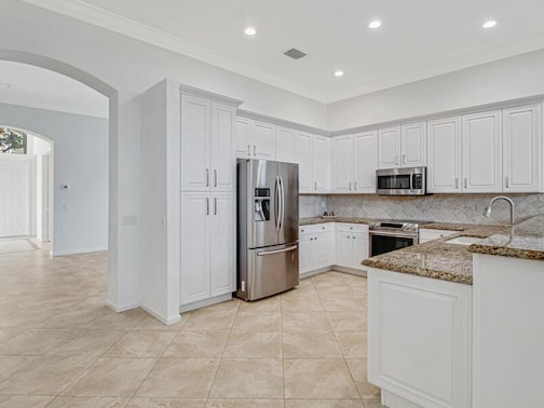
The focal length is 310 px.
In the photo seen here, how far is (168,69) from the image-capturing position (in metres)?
3.89

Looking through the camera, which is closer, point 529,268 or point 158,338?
point 529,268

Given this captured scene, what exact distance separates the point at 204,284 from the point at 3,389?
183 centimetres

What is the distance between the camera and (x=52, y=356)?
8.60 ft

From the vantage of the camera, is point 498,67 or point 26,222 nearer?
point 498,67

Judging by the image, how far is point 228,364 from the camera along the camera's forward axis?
2.49 metres

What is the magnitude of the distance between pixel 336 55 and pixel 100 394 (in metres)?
4.48

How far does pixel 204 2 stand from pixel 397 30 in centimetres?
224

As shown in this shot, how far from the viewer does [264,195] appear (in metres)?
3.98

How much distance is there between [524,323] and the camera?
141 cm

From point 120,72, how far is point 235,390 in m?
3.39

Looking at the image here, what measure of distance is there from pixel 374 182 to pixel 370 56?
192 centimetres

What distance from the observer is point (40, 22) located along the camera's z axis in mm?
3005

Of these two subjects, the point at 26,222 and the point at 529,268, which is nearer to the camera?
the point at 529,268

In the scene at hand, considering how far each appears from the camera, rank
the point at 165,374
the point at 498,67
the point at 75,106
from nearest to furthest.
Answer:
1. the point at 165,374
2. the point at 498,67
3. the point at 75,106

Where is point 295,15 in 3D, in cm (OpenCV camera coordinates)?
(25, -205, 333)

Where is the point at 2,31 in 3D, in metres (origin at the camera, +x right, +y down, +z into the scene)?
(-2.45, -1.57, 2.83)

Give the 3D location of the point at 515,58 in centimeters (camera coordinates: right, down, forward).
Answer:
(311, -186, 389)

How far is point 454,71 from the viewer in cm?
437

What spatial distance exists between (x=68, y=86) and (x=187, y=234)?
4.10 m

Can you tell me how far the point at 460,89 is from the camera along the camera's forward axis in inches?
170

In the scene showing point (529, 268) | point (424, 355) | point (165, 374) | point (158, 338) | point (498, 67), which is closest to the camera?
point (529, 268)

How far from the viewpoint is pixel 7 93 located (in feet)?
19.1
